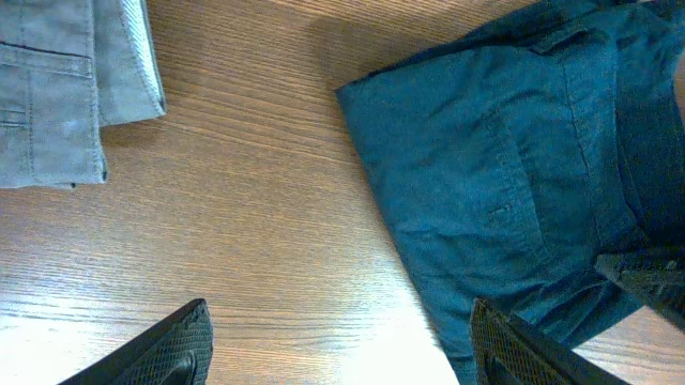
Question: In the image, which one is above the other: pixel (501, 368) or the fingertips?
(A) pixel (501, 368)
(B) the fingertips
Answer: (B) the fingertips

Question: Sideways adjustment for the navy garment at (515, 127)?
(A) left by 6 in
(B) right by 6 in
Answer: (B) right by 6 in

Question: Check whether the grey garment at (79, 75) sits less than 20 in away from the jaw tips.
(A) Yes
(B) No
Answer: (A) Yes

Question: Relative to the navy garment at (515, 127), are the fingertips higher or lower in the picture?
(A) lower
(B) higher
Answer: (A) lower

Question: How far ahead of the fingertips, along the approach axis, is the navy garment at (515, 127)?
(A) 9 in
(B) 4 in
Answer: (A) 9 in

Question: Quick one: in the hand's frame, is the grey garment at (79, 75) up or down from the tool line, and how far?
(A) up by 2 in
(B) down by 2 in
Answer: (A) up by 2 in

